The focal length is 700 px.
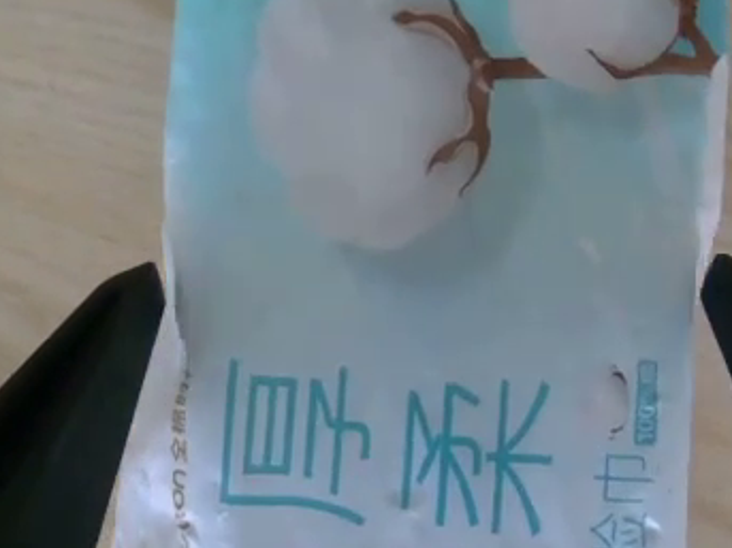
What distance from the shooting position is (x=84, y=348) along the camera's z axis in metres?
0.094

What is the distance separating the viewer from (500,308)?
0.366ft

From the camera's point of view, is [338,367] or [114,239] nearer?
[338,367]

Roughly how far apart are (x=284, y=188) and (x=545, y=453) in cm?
6.1

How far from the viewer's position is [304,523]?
0.110 meters

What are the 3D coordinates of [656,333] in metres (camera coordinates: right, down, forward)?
(0.048, 0.010, 0.113)

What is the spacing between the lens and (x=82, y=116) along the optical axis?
17.6 cm

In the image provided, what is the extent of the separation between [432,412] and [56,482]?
5.7cm

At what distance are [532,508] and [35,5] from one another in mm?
167

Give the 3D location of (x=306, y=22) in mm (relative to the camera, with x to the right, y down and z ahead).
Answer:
(-10, -41, 117)

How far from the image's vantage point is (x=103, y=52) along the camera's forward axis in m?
0.178

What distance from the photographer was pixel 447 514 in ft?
0.364

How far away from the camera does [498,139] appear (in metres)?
0.114

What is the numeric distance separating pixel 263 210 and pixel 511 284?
4.2 cm

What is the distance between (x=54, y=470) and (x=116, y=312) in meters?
0.028

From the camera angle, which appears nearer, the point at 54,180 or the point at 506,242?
the point at 506,242

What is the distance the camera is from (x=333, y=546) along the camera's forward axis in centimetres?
11.0

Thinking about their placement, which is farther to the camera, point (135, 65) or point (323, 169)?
point (135, 65)

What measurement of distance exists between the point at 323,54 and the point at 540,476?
0.255 feet

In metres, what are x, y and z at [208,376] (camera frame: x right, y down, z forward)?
(-0.025, 0.017, 0.113)

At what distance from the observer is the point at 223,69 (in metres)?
0.119
